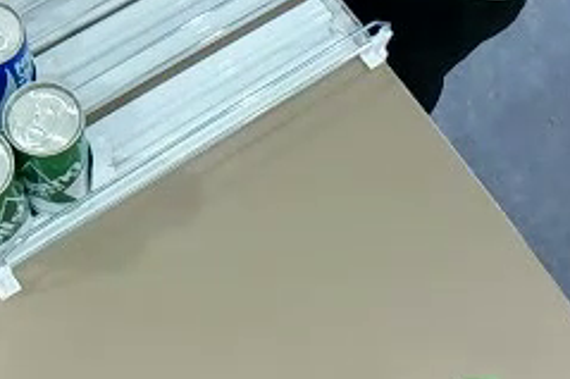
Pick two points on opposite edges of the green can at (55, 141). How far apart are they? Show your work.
Actual size: about 4.5 cm
Endpoints: (17, 156), (84, 131)
Apparent size = sqrt((84 - 17)^2 + (156 - 131)^2) = 72 px
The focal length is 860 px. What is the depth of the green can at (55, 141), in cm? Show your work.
Depth = focal length * actual size / apparent size = 860 * 4.5 / 72 = 53.8 cm
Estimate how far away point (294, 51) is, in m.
0.72
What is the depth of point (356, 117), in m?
0.71
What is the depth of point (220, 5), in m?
0.73
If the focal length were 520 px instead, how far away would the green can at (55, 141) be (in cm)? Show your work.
Depth = focal length * actual size / apparent size = 520 * 4.5 / 72 = 32.5 cm
